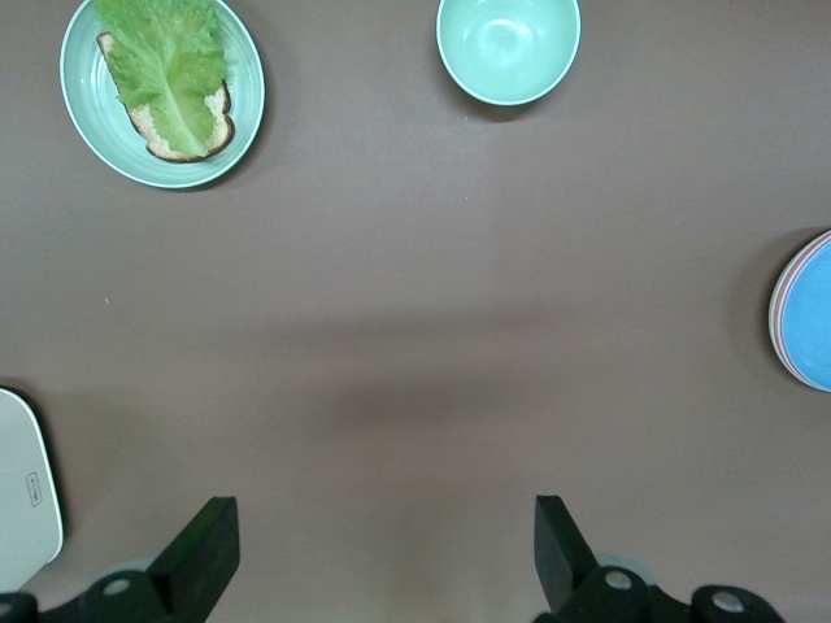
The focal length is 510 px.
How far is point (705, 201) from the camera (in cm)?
55.1
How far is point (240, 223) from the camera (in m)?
0.548
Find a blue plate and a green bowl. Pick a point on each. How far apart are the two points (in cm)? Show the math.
Blue plate: pixel (800, 305), depth: about 55.6 cm
Green bowl: pixel (507, 51), depth: about 50.8 cm
Offset in the image plane: about 42.3 cm
Depth offset = 55.6 - 50.8 = 4.8 cm
Total distance = sqrt(offset in the image plane^2 + depth offset^2) = sqrt(42.3^2 + 4.8^2) = 42.6 cm
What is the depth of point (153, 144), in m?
0.511
